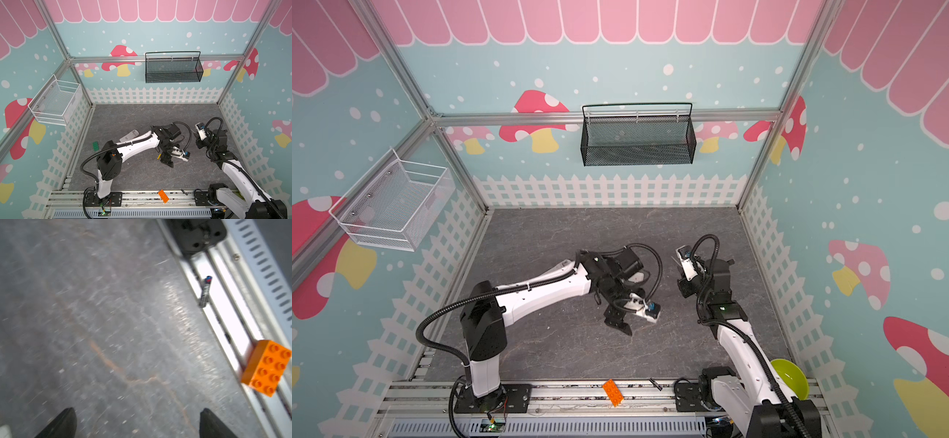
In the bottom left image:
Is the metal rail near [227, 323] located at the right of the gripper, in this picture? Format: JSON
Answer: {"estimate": true}
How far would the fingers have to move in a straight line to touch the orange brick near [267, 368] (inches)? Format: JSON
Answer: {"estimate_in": 7.7}
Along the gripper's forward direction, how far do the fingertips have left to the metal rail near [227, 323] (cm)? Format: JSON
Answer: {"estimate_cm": 13.6}
